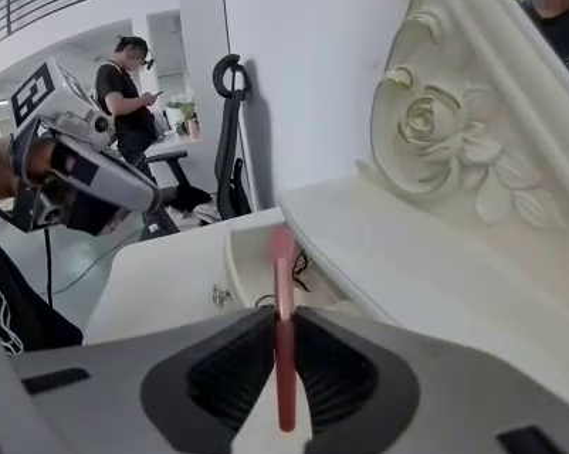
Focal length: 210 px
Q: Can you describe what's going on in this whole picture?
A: A gripper with black ridged fingers holds a pinkish-red stick-like item over a drawer in a cream-colored piece of furniture with carved flowers. In the background, a person in dark clothes stands looking at a phone near a black office chair. Another handheld device with a black-and-white marker on it is visible at the left.
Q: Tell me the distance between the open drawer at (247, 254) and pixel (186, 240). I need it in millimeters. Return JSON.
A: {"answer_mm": 155}
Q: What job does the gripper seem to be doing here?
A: It seems to be putting a pinkish-red stick-like item into a drawer or taking it out.
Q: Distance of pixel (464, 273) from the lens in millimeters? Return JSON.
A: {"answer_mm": 144}
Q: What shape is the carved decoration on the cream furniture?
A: It is shaped like a rose with leaves and curling scrolls.
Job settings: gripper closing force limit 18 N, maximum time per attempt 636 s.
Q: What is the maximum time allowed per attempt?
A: The maximum time per attempt is 636 s.
